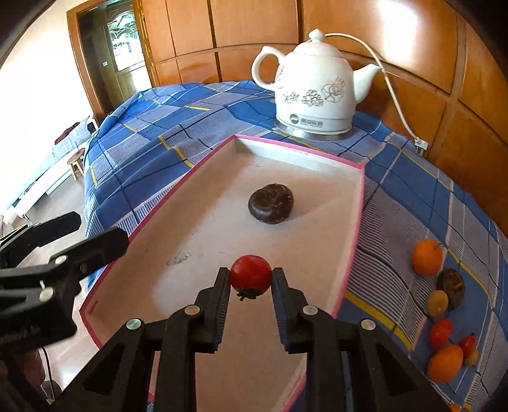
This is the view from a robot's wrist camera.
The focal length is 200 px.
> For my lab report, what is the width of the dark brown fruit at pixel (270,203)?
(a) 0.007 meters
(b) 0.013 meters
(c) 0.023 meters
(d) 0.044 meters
(d) 0.044 meters
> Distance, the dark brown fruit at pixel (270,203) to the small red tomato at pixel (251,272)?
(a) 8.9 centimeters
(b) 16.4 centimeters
(a) 8.9 centimeters
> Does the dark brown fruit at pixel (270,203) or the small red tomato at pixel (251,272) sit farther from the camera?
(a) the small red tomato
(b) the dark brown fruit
(b) the dark brown fruit
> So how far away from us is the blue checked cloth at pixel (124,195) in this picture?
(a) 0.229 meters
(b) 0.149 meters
(a) 0.229 meters
